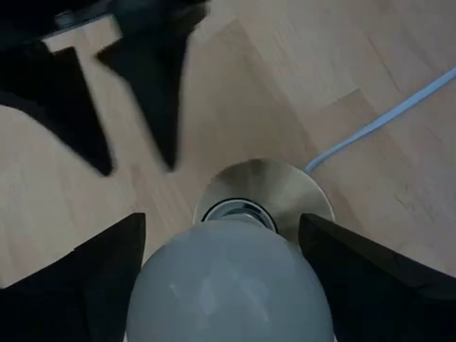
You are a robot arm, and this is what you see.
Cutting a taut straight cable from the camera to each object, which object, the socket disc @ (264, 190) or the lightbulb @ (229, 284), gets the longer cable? The socket disc
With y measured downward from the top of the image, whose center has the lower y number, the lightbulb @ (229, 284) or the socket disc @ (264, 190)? The socket disc
